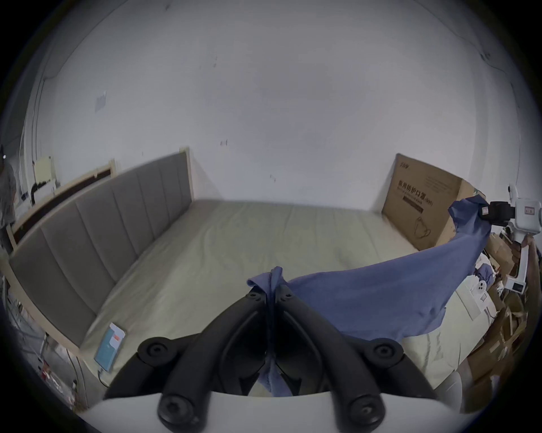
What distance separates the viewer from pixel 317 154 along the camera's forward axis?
37.81 inches

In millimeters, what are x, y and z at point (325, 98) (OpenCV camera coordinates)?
(334, -738, 779)

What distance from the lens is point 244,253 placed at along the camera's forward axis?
636 mm

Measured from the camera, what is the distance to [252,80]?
2.428 feet

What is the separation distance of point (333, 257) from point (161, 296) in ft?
2.209

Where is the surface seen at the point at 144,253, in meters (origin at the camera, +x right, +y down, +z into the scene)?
(-0.566, 0.162, 0.559)

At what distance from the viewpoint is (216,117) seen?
0.855 meters

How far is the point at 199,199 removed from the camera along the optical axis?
3.653 feet

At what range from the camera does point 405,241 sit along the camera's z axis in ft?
2.515

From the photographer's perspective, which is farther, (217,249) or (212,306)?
(217,249)

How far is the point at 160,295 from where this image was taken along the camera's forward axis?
1.334ft

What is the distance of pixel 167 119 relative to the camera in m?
0.834

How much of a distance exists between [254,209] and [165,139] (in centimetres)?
83.0

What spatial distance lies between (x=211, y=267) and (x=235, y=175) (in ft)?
2.232

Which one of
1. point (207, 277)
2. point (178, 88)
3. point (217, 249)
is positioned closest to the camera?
point (207, 277)

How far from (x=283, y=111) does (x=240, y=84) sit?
1.071 feet

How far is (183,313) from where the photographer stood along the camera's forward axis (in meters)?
0.372

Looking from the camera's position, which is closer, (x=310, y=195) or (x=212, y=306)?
(x=212, y=306)

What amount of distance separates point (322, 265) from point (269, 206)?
559 mm

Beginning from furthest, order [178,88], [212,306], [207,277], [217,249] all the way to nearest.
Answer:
[178,88] > [217,249] > [207,277] > [212,306]

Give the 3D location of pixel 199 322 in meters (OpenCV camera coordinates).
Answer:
(-0.202, 0.296, 0.360)

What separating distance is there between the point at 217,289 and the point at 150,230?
45.9 cm
